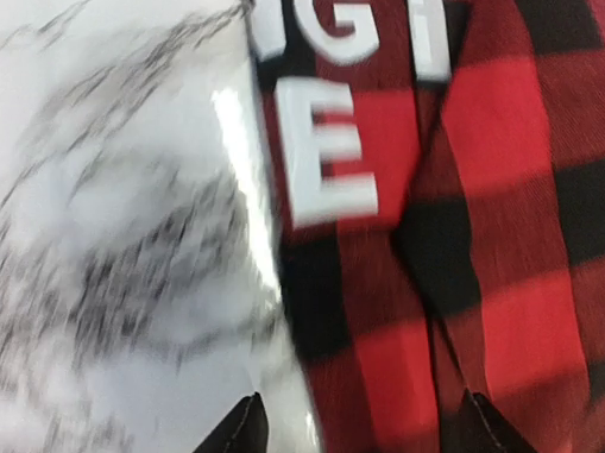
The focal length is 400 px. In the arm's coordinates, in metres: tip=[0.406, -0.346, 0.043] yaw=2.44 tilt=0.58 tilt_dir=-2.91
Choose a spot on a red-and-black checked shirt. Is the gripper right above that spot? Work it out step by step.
Red-and-black checked shirt: at (520, 268)
Spot straight below the gripper: (332, 380)
Gap right in the picture ≈ 0.062 m
Gap up in the picture ≈ 0.033 m
Picture right, in the arm's axes = (cos(yaw), sin(yaw)) = (cos(2.44), sin(2.44)) = (-0.764, 0.645)
Picture up, in the arm's axes = (-sin(yaw), cos(yaw)) = (-0.645, -0.764)
Move = gap right · picture right + gap up · picture up = 0.062 · (-0.764, 0.645) + 0.033 · (-0.645, -0.764) = (-0.069, 0.015) m
New position = tip + move = (0.406, -0.346) + (-0.069, 0.015) = (0.337, -0.331) m
Distance to move = √((-0.069)² + 0.015²) = 0.071 m
Lined up (within 0.02 m)? 0.071 ≥ 0.02, so no
